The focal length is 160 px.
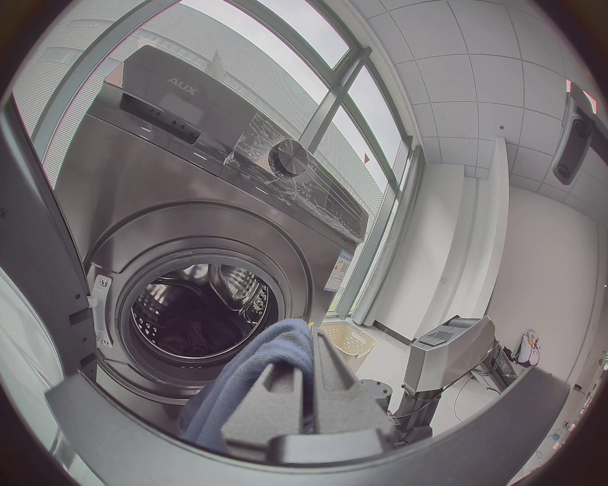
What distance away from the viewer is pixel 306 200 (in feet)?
0.916

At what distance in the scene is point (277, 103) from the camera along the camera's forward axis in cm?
90.2

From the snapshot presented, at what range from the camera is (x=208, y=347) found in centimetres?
35.2

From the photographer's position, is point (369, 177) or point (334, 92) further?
point (369, 177)

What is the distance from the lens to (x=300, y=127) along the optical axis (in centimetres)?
107.3

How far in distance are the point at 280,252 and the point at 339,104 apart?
138.7 centimetres

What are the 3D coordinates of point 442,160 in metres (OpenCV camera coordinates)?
(2.330, -1.369, 2.077)

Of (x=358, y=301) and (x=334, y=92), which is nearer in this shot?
(x=334, y=92)

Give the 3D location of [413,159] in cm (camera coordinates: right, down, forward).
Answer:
(173.7, -131.3, 214.9)

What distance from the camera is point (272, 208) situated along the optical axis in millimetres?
253

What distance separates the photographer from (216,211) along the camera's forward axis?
209mm

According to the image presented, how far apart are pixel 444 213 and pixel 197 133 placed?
2.878 metres

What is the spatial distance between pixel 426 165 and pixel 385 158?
4.338 feet

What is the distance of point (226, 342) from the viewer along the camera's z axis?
392 mm

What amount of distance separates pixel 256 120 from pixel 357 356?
85.5 cm

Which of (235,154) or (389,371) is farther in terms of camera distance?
(389,371)

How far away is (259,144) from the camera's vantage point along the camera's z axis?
0.683 ft

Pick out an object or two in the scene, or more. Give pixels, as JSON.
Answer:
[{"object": "blue garment", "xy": [251, 378]}]
